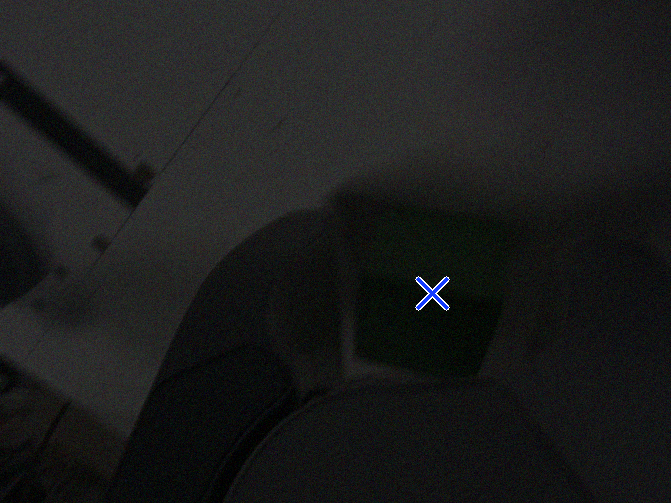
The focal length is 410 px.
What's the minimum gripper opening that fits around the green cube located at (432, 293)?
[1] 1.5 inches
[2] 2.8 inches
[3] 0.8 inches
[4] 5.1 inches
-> 1
